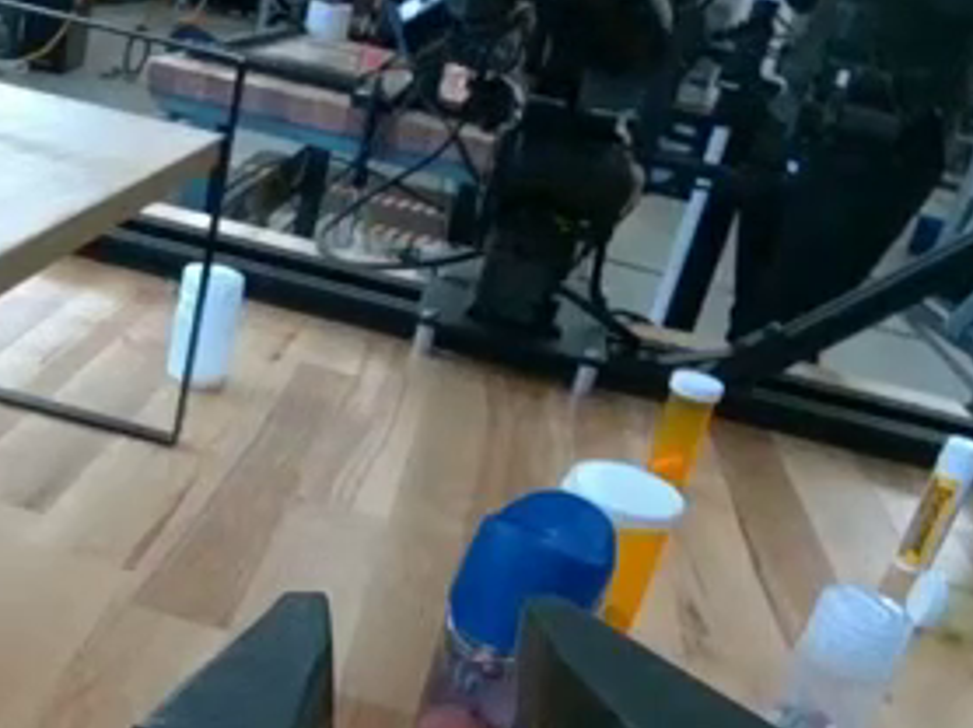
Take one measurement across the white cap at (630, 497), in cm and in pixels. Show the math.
True size ≈ 4.5 cm
Edge pixels: (575, 466), (675, 523)
Size in pixels = √((675 - 575)² + (523 - 466)²) = 115 px
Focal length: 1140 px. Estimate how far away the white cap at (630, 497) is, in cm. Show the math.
Depth = focal length × true size / size in pixels = 1140 × 4.5 / 115 = 44.6 cm
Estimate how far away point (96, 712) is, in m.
0.357
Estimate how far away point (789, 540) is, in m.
0.584
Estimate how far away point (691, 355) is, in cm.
75.2
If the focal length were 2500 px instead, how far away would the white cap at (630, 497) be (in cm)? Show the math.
Depth = focal length × true size / size in pixels = 2500 × 4.5 / 115 = 97.8 cm
